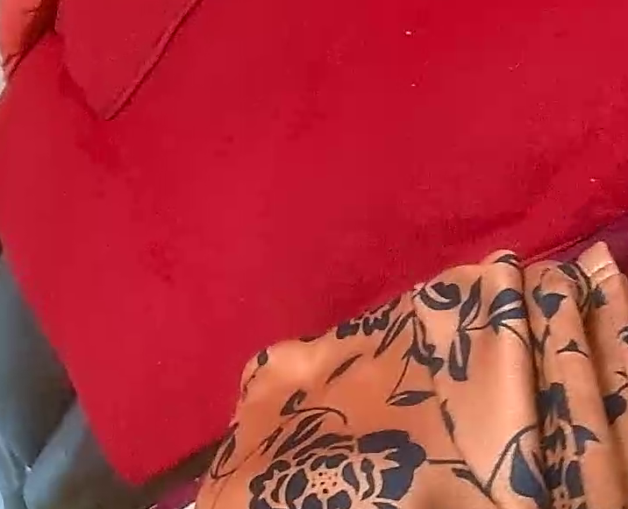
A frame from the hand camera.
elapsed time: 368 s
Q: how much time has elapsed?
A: 368 s
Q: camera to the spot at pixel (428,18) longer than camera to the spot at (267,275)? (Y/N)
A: N
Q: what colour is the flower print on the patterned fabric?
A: The flower print is dark navy or black.
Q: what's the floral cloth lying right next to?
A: the plush red item
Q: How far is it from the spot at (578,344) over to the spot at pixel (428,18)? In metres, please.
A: 0.211 meters
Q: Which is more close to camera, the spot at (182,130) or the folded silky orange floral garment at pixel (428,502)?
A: the folded silky orange floral garment at pixel (428,502)
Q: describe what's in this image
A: A close-up of a plush red item with a folded, shiny floral-print fabric at the lower right and a dark grey, smooth surface at the lower left.
